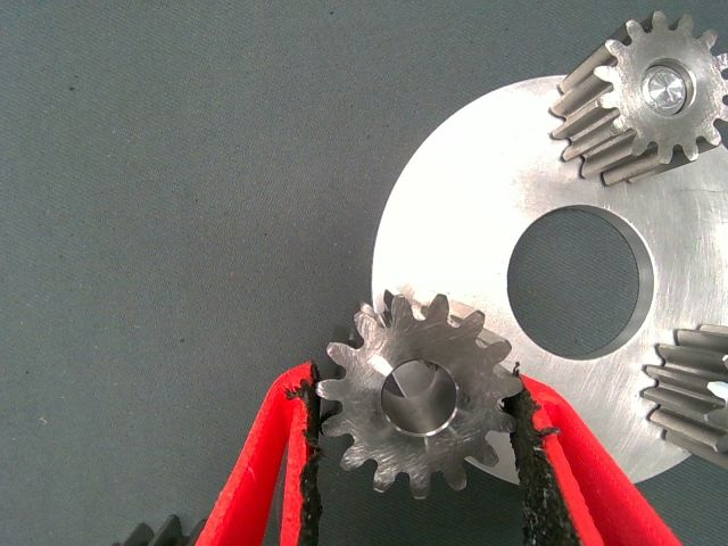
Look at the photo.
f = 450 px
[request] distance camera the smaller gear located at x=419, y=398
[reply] About 9cm
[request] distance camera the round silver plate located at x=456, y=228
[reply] About 14cm
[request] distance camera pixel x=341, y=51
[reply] About 15cm
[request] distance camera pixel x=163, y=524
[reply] About 14cm
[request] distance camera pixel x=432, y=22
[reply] About 15cm
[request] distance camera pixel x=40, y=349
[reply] About 14cm
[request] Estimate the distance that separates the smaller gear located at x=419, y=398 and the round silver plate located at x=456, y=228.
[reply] About 7cm
